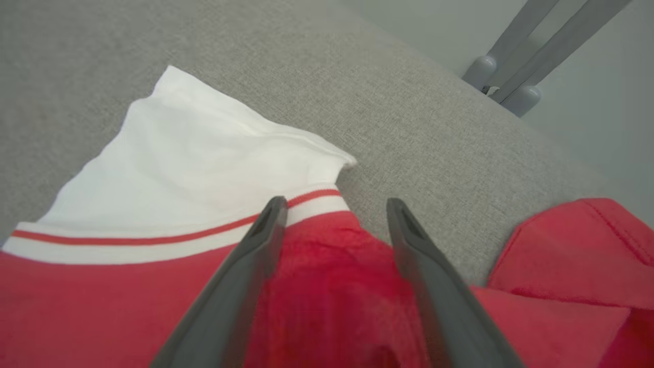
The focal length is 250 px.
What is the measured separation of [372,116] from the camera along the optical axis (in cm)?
17.2

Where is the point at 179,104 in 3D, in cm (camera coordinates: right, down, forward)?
(-9.0, -4.8, 15.2)

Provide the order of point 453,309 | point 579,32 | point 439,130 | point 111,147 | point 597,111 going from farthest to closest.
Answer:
1. point 597,111
2. point 579,32
3. point 439,130
4. point 111,147
5. point 453,309

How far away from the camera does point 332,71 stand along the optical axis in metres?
0.185

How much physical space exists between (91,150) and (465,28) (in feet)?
1.697

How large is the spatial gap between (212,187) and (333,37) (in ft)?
0.519

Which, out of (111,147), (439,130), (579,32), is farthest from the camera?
(579,32)

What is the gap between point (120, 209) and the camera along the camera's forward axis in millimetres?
120

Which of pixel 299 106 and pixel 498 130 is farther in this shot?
pixel 498 130

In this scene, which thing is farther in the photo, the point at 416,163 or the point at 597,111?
the point at 597,111

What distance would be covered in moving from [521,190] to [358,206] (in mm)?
115

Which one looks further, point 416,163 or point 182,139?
point 416,163

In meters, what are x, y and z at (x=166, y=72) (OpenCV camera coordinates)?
(-0.104, -0.072, 0.161)

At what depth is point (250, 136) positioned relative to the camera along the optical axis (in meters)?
0.144

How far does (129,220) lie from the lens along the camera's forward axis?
0.384ft

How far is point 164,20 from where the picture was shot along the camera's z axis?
0.602ft

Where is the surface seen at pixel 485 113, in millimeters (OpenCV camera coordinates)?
(126, -55, 197)

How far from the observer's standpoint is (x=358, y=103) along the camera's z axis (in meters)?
0.175

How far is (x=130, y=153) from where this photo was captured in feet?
0.444

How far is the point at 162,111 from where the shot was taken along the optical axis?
0.148 metres

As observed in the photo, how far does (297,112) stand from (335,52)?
7.0 cm

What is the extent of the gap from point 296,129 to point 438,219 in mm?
99

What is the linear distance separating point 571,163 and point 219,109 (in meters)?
0.263
